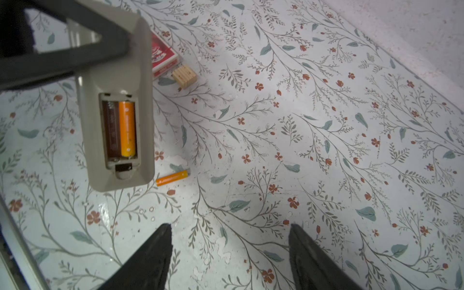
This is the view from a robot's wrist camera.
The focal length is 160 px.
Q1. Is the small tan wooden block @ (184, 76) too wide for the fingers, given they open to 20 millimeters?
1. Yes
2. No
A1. 1. Yes

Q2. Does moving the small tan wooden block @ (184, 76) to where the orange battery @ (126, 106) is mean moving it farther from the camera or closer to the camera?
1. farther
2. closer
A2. 2. closer

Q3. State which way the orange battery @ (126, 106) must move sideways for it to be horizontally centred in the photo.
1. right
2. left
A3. 1. right

